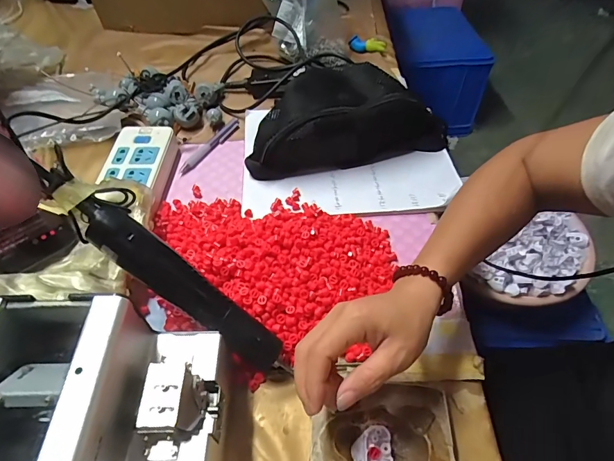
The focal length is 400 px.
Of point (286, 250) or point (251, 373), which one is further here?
point (286, 250)

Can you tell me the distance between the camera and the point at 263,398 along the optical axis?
14.60 inches

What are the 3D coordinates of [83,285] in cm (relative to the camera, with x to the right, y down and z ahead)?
(-21.2, 5.2, 37.7)

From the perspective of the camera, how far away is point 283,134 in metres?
0.518

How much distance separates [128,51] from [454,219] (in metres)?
0.834

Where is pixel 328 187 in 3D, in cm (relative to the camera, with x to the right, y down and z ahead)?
(3.0, -6.0, 54.7)

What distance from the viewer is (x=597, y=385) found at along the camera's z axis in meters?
0.444

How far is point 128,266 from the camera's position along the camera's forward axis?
34.0 centimetres

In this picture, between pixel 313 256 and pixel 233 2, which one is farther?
pixel 233 2

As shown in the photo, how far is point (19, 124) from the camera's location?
1.936ft

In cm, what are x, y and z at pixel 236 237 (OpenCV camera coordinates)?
(-8.0, 0.8, 45.5)

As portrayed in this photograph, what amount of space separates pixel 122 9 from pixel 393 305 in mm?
1077

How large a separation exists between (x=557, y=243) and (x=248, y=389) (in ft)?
2.420

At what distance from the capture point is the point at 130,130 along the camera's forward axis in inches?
23.64

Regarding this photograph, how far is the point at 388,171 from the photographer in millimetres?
566

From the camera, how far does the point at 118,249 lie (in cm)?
33.5

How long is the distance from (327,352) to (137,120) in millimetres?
546

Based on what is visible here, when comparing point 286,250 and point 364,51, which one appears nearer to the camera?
point 286,250

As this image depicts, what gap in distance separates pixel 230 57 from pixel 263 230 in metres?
0.505

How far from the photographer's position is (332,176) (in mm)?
562

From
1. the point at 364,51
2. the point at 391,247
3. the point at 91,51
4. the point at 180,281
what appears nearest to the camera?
the point at 180,281

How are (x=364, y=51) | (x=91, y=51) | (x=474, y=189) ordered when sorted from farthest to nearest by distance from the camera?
(x=91, y=51) → (x=364, y=51) → (x=474, y=189)

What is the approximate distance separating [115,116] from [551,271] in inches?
33.68
